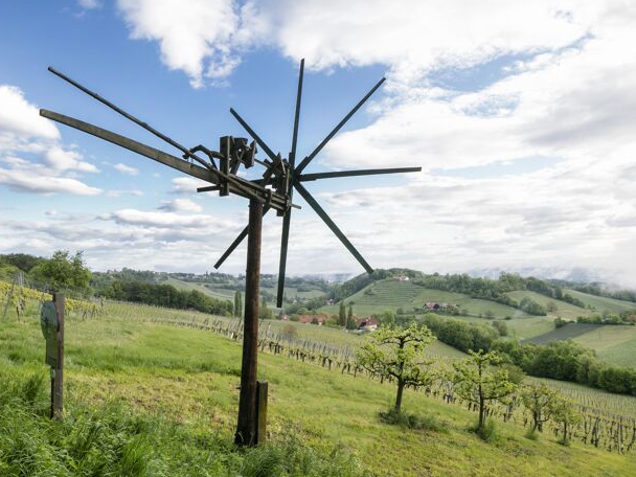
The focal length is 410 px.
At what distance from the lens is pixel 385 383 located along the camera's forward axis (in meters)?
40.3

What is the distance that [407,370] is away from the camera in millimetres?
22972

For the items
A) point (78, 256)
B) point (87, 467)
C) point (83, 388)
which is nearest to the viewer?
point (87, 467)

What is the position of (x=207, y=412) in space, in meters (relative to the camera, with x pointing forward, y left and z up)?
(10.91, 3.08, -4.85)

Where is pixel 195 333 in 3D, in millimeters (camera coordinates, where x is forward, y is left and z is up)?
(38236, 11937, -9227)

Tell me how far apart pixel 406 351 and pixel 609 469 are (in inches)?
555

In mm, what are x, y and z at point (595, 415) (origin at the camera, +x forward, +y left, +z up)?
(58562, -38313, -24878)

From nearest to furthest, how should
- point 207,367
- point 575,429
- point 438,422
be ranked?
point 207,367 < point 438,422 < point 575,429

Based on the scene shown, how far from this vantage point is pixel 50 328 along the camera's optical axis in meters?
5.44

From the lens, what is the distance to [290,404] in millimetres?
17054

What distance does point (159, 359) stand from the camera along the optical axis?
1785 centimetres

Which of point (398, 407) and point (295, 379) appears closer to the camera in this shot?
point (398, 407)

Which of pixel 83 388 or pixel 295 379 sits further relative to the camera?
pixel 295 379

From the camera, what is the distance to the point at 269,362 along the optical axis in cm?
3132

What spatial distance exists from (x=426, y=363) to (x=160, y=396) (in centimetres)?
1621

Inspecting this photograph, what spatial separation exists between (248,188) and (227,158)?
2.48ft

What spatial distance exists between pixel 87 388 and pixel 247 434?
497 cm

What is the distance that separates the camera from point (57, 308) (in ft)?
17.6

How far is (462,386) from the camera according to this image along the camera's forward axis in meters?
26.8

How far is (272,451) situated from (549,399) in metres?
36.8

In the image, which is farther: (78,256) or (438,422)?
(78,256)

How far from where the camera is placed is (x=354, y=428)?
1583cm

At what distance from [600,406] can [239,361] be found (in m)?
71.9
